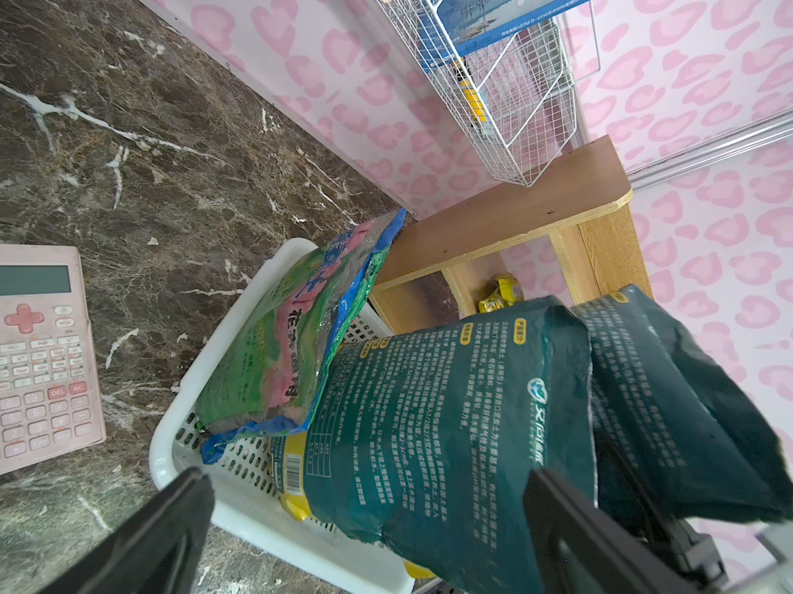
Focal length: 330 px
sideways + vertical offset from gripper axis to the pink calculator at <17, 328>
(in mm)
Move 270 mm to the left and 49 mm down.
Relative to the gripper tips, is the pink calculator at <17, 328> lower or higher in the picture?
In the picture, the pink calculator at <17, 328> appears higher than the gripper tips.
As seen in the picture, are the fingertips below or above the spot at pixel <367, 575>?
In the picture, the fingertips are above the spot at pixel <367, 575>.
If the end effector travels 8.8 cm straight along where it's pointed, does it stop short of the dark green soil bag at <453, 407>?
Yes
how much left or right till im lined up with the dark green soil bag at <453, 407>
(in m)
About 0.060 m to the right.
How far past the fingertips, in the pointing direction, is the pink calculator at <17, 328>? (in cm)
Something like 15.6 cm.
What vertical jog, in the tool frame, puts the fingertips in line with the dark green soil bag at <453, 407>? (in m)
Shift 0.083 m down.
